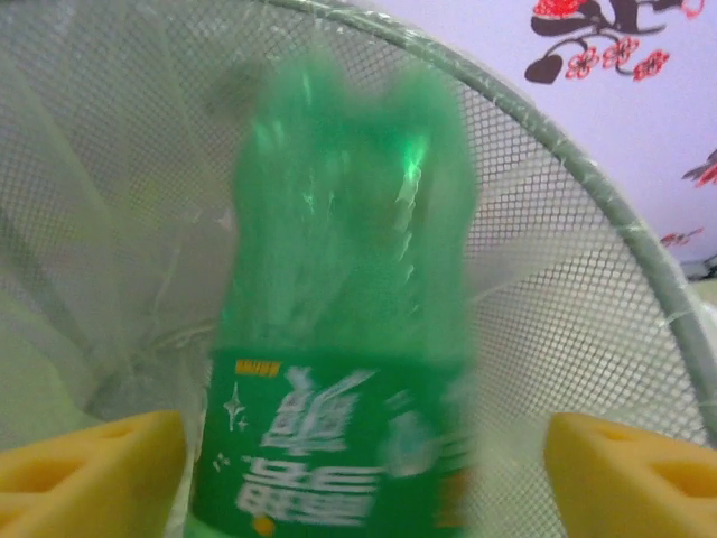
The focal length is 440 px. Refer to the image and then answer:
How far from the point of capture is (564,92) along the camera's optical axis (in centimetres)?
27.8

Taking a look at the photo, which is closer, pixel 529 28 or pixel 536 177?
pixel 536 177

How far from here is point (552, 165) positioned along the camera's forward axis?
0.573 ft

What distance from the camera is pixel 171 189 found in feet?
0.741

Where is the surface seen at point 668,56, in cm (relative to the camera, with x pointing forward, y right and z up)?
(27.3, 19.4, 13.3)

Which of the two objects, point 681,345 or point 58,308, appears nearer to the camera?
point 681,345

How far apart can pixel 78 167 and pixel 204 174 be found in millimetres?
63

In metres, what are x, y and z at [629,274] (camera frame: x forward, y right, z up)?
(0.157, 0.097, -0.002)

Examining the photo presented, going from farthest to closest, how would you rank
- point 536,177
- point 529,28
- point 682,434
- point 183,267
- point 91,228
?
point 183,267
point 529,28
point 91,228
point 536,177
point 682,434

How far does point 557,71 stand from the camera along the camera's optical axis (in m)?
0.261

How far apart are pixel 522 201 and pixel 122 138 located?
17.1 centimetres

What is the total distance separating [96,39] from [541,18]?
0.679 ft

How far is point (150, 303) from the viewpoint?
0.278 m

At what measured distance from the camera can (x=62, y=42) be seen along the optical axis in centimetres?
14.3

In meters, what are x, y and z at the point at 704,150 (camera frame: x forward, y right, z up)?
(0.382, 0.303, 0.103)

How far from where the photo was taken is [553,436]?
3.34 inches

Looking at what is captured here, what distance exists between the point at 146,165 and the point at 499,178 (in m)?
0.161

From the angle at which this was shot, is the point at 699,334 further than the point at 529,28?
No

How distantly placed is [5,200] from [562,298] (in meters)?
0.216

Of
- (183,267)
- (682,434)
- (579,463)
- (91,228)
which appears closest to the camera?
(579,463)

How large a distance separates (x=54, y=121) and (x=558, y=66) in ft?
0.848

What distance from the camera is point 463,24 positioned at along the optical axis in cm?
21.8

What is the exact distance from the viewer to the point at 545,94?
0.276 m
